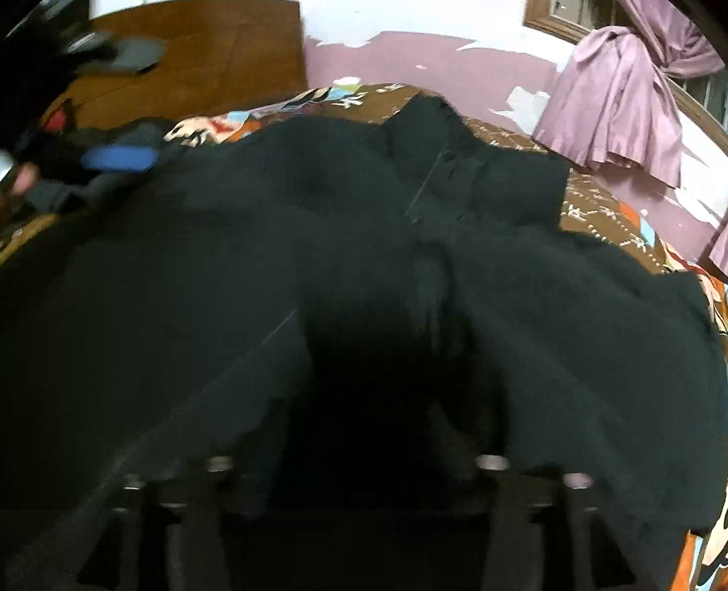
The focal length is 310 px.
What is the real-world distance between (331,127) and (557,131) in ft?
2.56

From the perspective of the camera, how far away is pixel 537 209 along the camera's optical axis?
0.882ft

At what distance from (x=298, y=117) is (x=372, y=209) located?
0.650 feet

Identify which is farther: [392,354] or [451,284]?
[451,284]

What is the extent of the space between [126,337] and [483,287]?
0.22 metres

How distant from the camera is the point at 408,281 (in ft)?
0.64

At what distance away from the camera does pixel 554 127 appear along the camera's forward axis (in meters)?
0.68

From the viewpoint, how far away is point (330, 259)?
20.3cm

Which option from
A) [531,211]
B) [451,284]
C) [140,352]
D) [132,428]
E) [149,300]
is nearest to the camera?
[132,428]

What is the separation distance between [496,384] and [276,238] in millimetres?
167

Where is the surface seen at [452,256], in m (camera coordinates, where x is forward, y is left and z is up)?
(0.222, -0.067, 0.030)

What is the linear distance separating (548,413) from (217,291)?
0.19m

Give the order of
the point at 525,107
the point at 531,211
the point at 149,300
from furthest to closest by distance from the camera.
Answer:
the point at 525,107
the point at 531,211
the point at 149,300

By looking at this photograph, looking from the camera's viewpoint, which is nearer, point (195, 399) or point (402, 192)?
point (195, 399)

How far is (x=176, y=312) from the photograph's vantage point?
14.7 centimetres

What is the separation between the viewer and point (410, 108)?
0.29 meters

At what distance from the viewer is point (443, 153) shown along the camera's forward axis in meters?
0.29

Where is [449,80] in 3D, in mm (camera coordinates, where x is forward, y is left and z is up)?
(827, -295, 755)

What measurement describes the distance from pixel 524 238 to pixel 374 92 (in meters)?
0.72

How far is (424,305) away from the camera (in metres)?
0.18

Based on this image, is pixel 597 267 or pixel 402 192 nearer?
pixel 597 267

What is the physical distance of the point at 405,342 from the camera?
0.531 ft

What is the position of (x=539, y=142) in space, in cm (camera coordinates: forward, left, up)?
(74.1, -54.3, 49.0)
